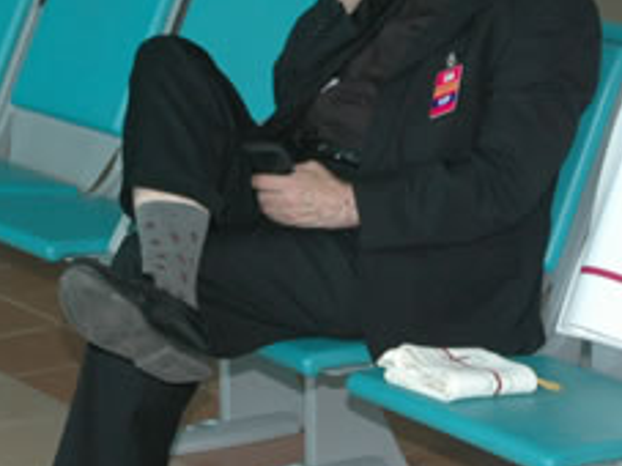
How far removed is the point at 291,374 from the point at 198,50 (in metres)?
0.85

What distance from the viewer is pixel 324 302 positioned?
350cm

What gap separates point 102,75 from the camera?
485cm

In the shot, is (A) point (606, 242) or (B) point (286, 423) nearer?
(A) point (606, 242)

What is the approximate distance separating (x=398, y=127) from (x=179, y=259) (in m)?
0.45

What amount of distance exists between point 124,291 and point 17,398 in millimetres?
1338

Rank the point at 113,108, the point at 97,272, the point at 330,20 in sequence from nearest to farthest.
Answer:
the point at 97,272, the point at 330,20, the point at 113,108

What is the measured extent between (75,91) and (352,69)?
126 centimetres

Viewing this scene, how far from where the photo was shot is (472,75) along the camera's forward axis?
3499 mm

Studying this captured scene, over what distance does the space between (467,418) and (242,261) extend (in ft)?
1.66

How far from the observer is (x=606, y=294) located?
3.44m

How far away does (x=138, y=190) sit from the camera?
11.3 ft

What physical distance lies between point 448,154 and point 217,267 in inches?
16.2

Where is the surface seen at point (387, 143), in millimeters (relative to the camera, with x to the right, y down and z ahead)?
(127, -147, 3587)

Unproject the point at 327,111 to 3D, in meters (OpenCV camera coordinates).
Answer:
(0.03, -0.21, 3.78)

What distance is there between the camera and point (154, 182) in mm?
3438

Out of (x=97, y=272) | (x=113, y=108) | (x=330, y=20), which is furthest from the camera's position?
(x=113, y=108)

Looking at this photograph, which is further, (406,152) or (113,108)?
(113,108)

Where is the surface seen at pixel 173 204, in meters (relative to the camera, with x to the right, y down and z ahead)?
(-0.22, -0.05, 3.42)

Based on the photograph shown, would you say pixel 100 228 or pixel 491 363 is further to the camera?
pixel 100 228

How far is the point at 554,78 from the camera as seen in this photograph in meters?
3.44

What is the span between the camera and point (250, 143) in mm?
3708

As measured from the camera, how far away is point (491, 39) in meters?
3.50
